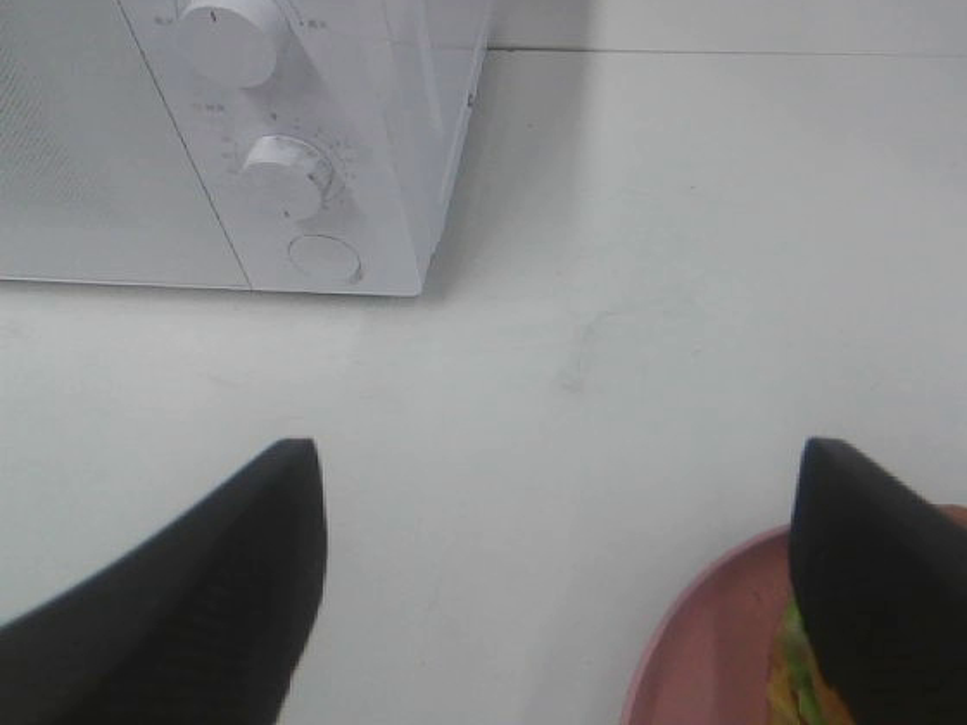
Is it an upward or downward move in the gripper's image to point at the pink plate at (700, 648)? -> Down
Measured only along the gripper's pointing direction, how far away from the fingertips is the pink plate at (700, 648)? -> About 0.160 meters
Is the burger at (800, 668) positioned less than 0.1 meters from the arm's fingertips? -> No
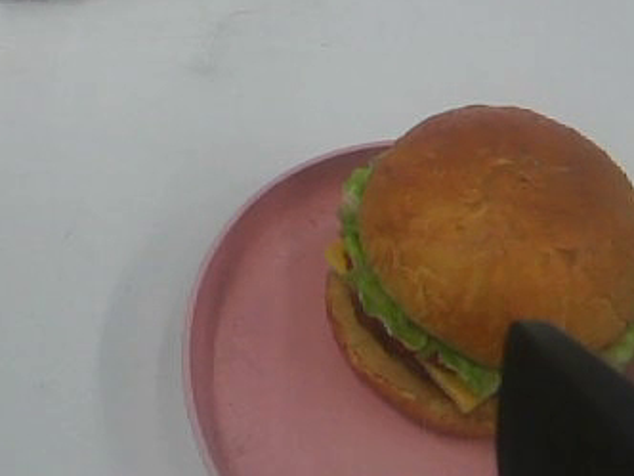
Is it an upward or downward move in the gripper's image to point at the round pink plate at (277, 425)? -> Down
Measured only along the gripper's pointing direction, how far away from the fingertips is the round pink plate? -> About 0.198 meters
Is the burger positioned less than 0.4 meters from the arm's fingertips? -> Yes
